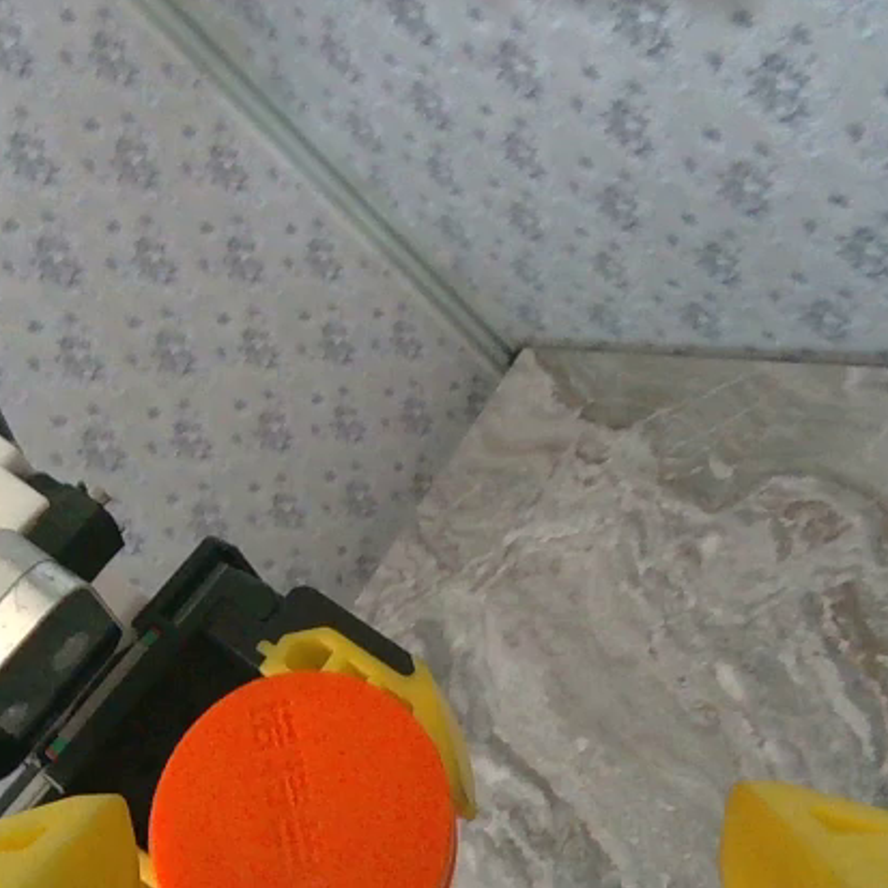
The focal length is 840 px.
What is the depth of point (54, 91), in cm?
72.3
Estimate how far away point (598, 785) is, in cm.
56.7
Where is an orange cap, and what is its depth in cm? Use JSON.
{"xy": [302, 843], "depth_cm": 13.0}
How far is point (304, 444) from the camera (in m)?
0.905
